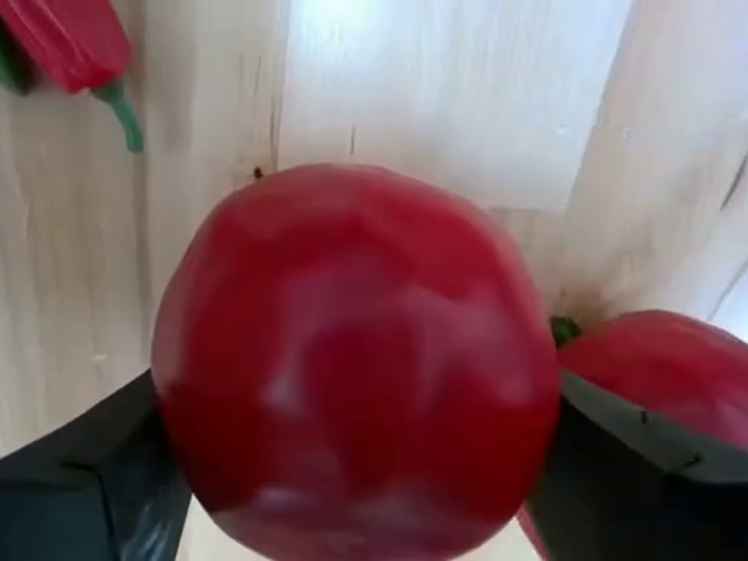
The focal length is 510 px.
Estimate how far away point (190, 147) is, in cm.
10.1
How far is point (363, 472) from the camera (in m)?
0.07
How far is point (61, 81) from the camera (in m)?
0.09
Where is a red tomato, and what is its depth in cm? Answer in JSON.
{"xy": [354, 366], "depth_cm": 6.6}
